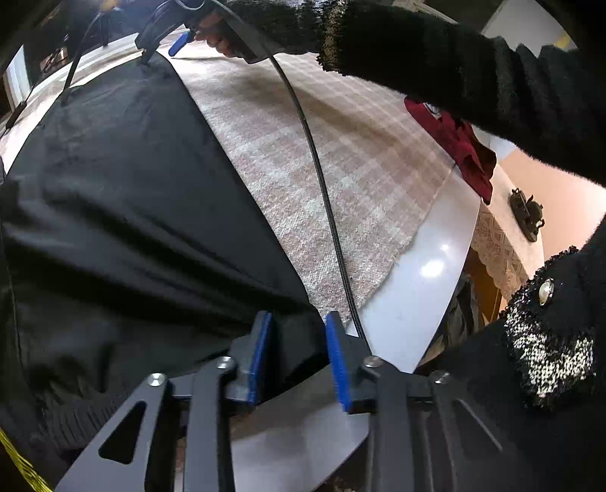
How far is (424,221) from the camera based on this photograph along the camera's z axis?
0.22 m

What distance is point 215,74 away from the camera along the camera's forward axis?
0.23 meters

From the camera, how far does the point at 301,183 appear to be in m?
0.19

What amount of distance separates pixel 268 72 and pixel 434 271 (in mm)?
332

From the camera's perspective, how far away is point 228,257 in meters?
0.14

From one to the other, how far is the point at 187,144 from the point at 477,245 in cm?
91.3

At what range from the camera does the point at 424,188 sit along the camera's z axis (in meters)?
0.24

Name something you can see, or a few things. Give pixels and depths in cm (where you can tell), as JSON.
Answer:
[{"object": "black garment", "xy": [125, 211], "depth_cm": 13.0}, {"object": "dark red garment", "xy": [458, 144], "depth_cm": 28.7}, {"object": "cable", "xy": [322, 181]}, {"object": "checked tablecloth", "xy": [341, 159], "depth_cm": 21.8}]

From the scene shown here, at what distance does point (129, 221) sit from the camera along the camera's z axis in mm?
128

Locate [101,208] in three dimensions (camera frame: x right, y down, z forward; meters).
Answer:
(-0.143, -0.034, 0.123)

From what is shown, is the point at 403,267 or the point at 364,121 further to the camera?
the point at 364,121

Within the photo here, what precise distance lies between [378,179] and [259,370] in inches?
8.32

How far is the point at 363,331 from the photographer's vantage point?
0.521 ft

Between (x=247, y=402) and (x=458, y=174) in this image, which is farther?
(x=458, y=174)

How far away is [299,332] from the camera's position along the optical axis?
0.14 m

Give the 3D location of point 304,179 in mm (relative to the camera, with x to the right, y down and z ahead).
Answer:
(6, -65, 194)

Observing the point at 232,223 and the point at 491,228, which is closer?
the point at 232,223

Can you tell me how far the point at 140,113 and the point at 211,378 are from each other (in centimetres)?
25.7
